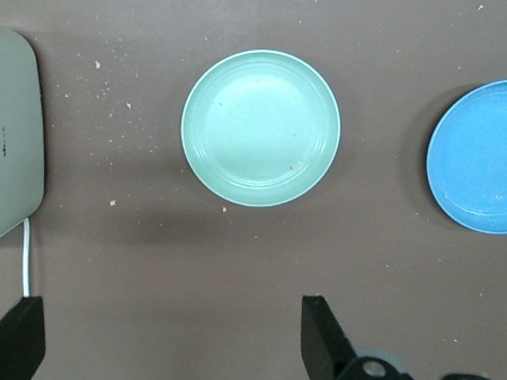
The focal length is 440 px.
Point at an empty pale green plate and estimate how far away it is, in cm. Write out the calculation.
Position in the image: (261, 127)
Opposite edges: (180, 128), (340, 128)
Size in the image = 340 − 180 = 160 px
Physical size ≈ 20.0 cm
Depth = focal length × physical size / size in the image = 440 × 20.0 / 160 = 55.0 cm
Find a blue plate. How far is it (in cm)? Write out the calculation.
Position in the image: (501, 157)
Opposite edges: (492, 82), (492, 233)
Size in the image = 233 − 82 = 151 px
Physical size ≈ 19.4 cm
Depth = focal length × physical size / size in the image = 440 × 19.4 / 151 = 56.5 cm
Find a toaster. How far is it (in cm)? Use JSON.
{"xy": [2, 135], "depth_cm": 45.5}
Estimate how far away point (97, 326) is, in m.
0.621
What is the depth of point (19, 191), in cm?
49.9
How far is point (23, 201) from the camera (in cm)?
51.1
